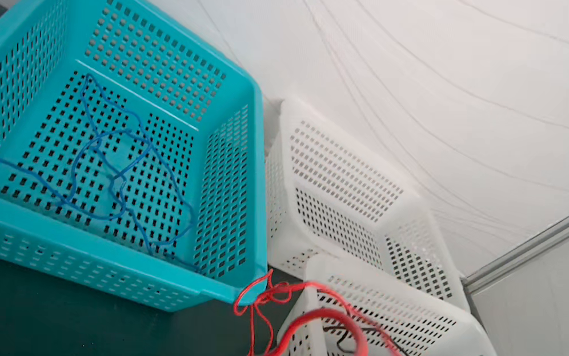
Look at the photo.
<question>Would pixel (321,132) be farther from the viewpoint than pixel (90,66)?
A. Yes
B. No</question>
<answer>A</answer>
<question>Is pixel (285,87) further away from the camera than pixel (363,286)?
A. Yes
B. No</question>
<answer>A</answer>
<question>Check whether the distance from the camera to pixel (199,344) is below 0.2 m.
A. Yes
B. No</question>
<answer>B</answer>
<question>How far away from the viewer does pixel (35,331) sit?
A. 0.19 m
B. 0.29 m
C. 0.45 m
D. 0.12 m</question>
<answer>B</answer>
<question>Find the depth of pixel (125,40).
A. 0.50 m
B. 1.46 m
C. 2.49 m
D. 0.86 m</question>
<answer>A</answer>
